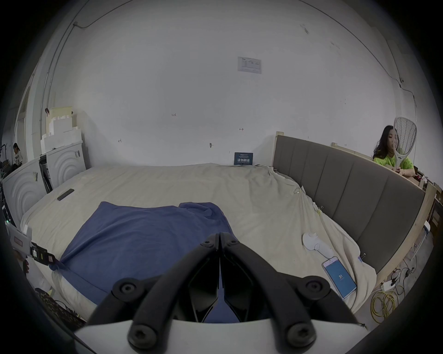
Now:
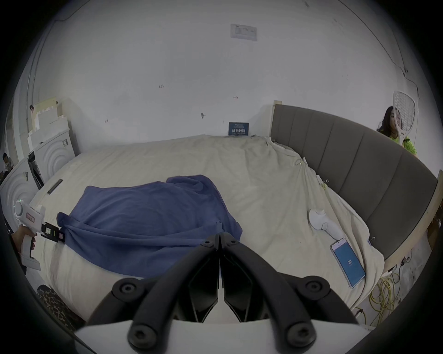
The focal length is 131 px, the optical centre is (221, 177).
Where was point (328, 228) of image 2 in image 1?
[320, 248]
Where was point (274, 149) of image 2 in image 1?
[275, 179]
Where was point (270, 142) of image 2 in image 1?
[272, 172]
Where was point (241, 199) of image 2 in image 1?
[244, 224]
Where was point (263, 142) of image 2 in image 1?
[266, 172]
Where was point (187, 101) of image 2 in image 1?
[197, 131]
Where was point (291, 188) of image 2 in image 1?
[288, 215]
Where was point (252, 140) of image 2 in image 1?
[255, 170]
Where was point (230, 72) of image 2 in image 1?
[236, 105]
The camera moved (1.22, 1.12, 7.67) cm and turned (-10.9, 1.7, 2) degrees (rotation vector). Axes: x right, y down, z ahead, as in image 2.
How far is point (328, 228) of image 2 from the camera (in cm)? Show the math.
In image 1: (320, 248)
Lens distortion: too large to triangulate
Depth by eye ≈ 27.8 cm
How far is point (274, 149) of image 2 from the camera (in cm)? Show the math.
In image 1: (275, 179)
Lens distortion: small
With the camera's turn undone = (275, 179) rotated by (10.9, -1.7, -2) degrees = (271, 152)
Disparity in x = 271 − 274 = -3 px, too small to triangulate
Depth by eye ≈ 74.5 cm
